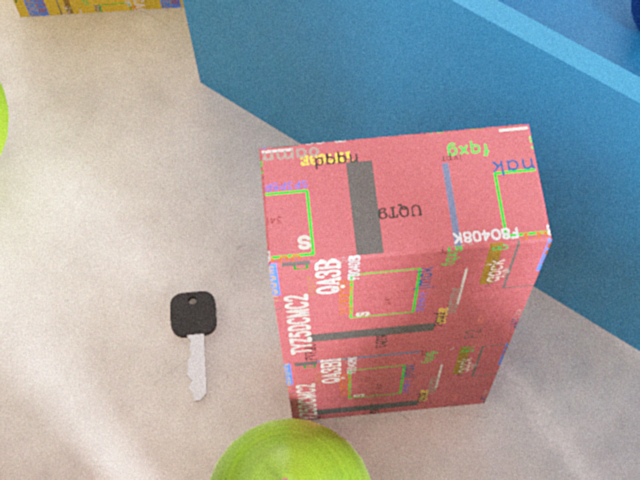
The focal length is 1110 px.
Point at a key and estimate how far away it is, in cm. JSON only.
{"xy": [195, 330], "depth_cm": 50.5}
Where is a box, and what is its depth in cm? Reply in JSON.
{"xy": [400, 265], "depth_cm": 33.9}
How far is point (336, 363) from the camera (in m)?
0.420
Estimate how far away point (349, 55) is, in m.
0.449
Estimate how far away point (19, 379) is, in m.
0.501
